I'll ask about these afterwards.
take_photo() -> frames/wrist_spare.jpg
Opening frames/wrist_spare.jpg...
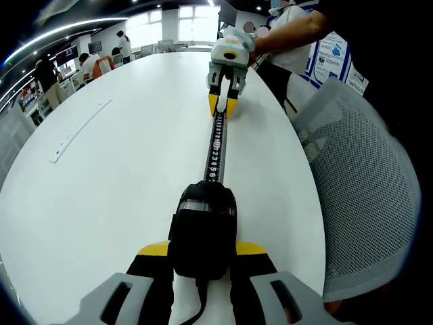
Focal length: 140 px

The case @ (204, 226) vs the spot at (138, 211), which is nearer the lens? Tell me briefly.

Going with the case @ (204, 226).

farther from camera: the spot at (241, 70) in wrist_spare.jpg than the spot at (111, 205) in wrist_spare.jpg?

Yes.

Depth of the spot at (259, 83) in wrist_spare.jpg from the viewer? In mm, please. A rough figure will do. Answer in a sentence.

I'd estimate 532 mm.

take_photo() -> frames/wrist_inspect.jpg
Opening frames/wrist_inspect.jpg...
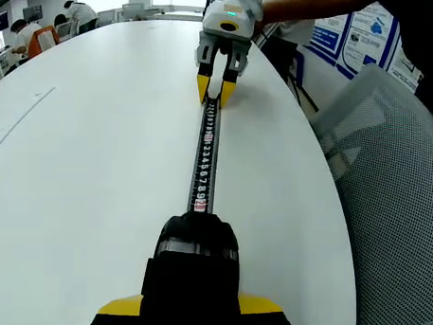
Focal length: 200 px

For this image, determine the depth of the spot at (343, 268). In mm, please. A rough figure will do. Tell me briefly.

Depth: 175 mm.

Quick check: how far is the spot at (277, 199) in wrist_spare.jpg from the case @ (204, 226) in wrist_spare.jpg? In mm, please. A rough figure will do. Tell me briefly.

~156 mm

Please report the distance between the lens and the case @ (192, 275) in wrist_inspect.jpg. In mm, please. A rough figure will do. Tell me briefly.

Maybe 78 mm.

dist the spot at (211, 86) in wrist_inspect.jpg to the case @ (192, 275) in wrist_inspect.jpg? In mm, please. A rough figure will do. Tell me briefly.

About 381 mm, straight-line.

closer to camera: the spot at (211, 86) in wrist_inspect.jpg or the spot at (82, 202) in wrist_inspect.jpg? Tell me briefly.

The spot at (82, 202) in wrist_inspect.jpg, I think.

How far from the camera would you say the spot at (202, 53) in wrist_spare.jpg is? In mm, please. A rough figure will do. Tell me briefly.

1096 mm or so.

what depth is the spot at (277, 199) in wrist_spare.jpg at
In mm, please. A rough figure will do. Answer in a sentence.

That's 197 mm.

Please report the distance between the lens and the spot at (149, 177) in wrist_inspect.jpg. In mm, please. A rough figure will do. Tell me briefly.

About 213 mm.

